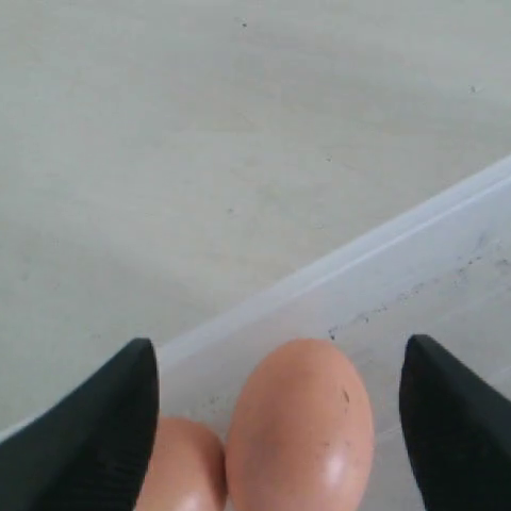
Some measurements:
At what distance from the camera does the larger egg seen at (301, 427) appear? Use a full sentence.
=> Relative to the camera, the larger egg seen at (301, 427) sits at a depth of 13.9 centimetres.
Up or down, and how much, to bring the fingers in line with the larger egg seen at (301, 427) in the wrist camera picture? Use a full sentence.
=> The end-effector-frame vertical offset from the gripper line to the larger egg seen at (301, 427) comes out to 2.5 centimetres down.
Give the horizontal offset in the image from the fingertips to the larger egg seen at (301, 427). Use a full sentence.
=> The side-to-side move that centers the gripper on the larger egg seen at (301, 427) is 0.7 centimetres right.
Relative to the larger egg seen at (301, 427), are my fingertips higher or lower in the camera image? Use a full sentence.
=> In the camera image, the fingertips appear higher than the larger egg seen at (301, 427).
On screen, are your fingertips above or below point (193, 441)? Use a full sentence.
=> The fingertips appear above point (193, 441) in the image.
